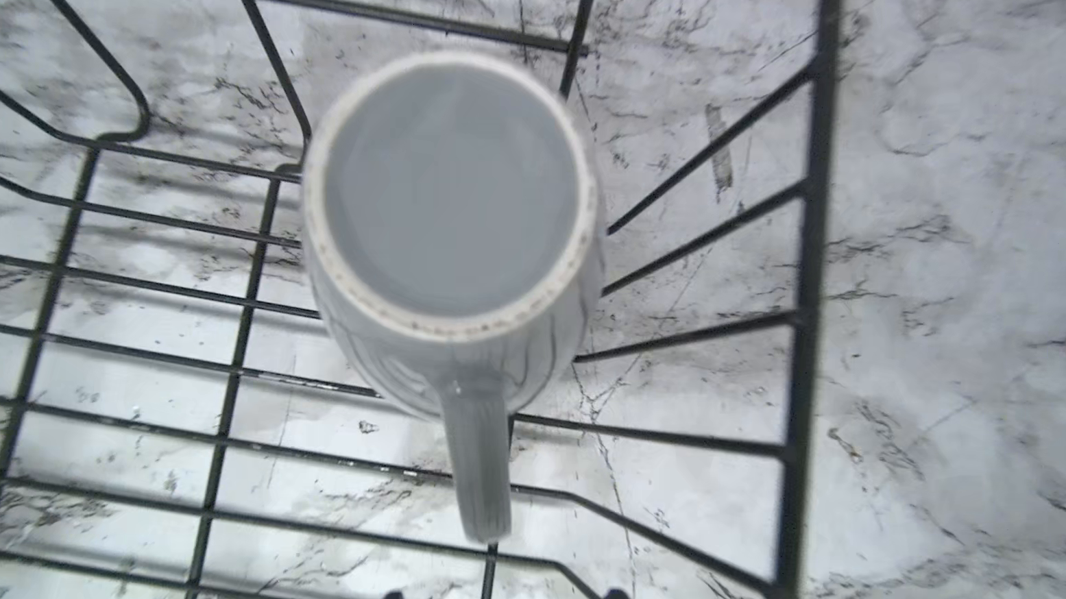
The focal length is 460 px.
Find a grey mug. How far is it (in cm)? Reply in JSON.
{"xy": [450, 188], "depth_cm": 8.4}
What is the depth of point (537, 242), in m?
0.083
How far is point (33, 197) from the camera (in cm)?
20.7
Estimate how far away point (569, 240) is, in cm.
8.2
